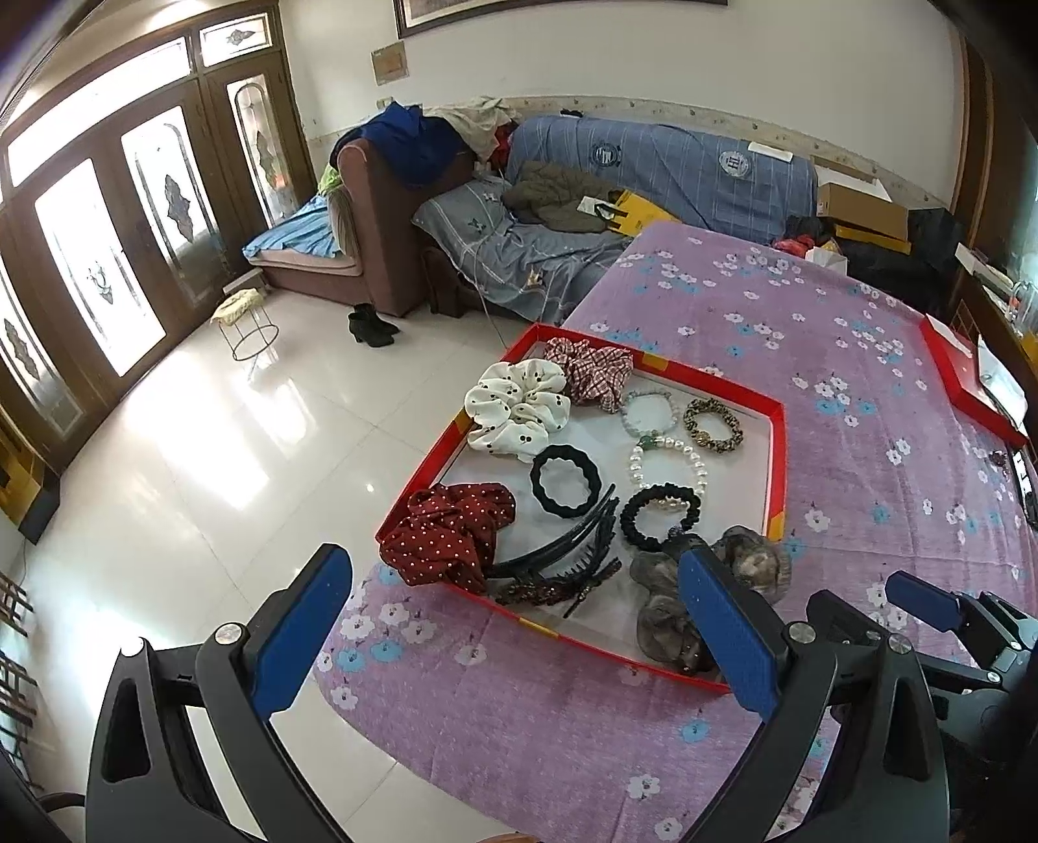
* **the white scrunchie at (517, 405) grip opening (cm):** 8
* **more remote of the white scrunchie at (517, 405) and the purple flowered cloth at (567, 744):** white scrunchie
